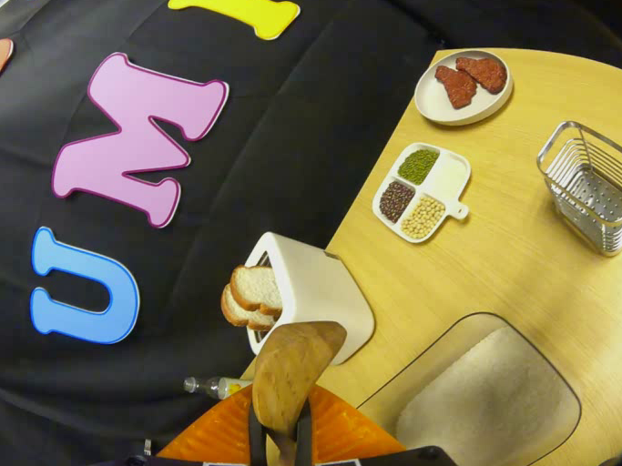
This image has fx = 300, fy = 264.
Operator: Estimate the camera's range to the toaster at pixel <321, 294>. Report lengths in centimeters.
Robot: 38.2 cm from the camera.
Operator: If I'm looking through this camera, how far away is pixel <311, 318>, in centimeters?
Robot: 35.6 cm, roughly.
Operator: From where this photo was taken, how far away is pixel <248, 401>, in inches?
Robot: I'd estimate 3.9 in.
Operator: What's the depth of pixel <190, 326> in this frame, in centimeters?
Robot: Roughly 64.1 cm from the viewpoint.
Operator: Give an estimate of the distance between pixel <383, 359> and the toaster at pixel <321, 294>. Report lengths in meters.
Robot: 0.153 m or so.
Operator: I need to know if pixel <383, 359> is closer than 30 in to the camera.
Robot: yes
